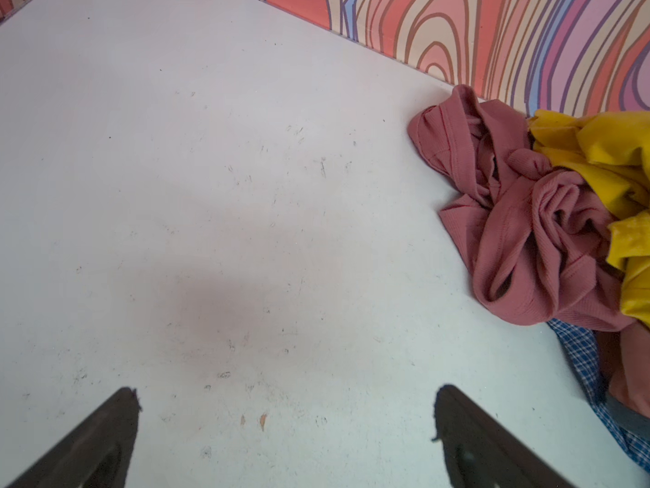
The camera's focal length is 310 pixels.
Input: how far is the cloth at pixel x=646, y=158 in front of gripper along the direction its pointing
(in cm) Just the number.
Output: 16
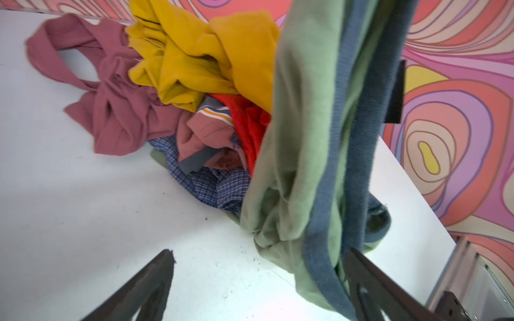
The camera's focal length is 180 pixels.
Input: how far is the red garment at pixel x=250, y=118 in front of gripper along the direction its pointing
(in cm) Just the number.
Output: 15
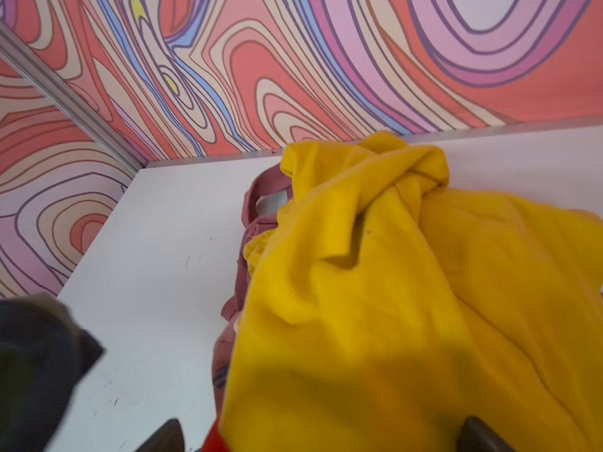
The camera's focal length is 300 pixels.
Input: how far is the cloth at pixel x=405, y=275 in front of gripper along the direction its pointing
(in cm) Just the number.
Output: 4
